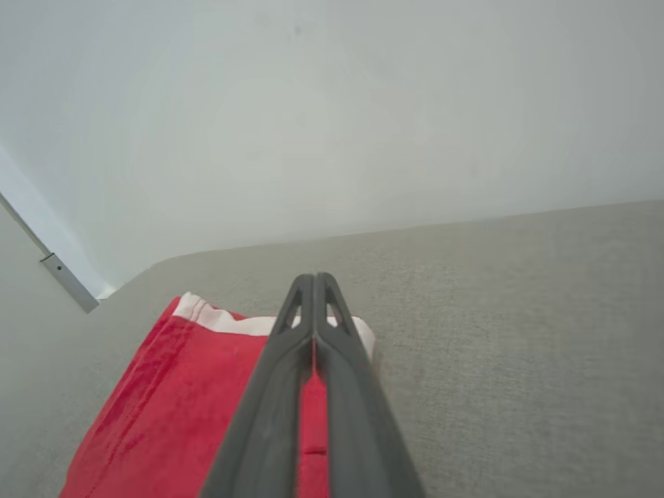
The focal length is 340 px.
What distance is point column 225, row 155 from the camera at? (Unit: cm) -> Around 63.1 cm
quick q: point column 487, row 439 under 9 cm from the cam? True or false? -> False
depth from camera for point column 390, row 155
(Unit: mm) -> Around 508 mm
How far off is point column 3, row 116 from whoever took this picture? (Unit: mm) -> Around 797 mm
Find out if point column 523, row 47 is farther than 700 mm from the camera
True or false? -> False
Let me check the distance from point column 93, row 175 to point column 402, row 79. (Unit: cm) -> Around 75.4 cm
